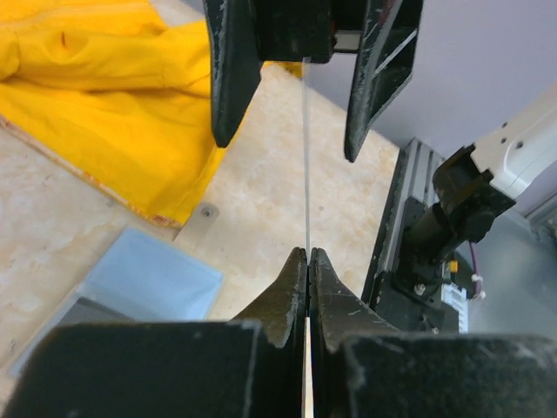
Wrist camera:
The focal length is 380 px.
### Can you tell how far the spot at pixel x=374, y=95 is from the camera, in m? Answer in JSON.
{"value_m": 0.182}

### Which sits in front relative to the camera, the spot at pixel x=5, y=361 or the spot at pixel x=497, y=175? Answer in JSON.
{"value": "spot at pixel x=5, y=361"}

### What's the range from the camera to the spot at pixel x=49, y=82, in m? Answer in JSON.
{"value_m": 0.403}

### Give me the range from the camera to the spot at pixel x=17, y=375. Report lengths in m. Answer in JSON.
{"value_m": 0.247}

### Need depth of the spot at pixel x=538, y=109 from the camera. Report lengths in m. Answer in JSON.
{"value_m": 0.363}

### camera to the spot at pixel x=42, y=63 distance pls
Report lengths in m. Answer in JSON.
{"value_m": 0.378}

